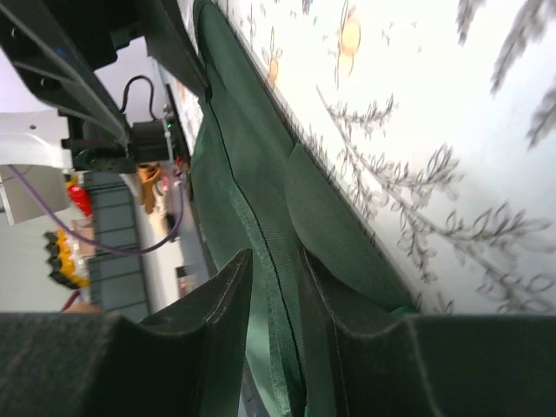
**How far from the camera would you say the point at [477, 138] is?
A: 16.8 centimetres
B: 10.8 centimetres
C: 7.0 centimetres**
C

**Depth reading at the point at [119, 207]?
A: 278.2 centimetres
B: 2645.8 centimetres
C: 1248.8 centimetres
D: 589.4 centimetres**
A

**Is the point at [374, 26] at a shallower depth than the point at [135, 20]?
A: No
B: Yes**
B

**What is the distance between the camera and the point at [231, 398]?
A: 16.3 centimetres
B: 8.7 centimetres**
B

